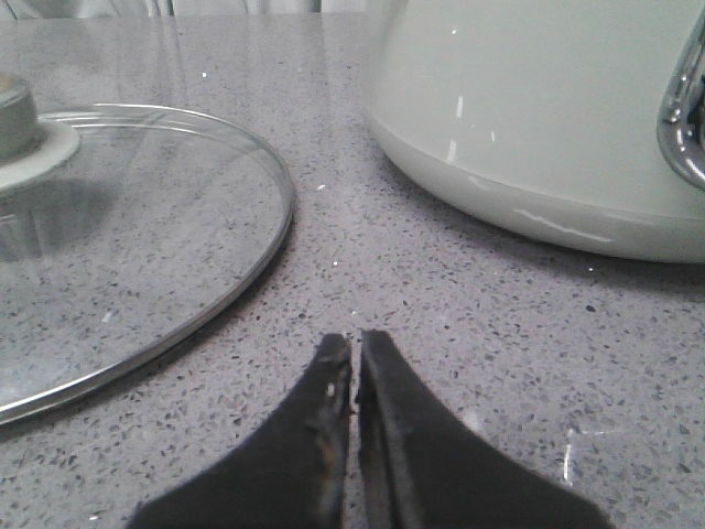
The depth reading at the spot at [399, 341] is 18.8 centimetres.
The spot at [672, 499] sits 14.1 centimetres from the camera.
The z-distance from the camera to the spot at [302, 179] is 28.5 centimetres.
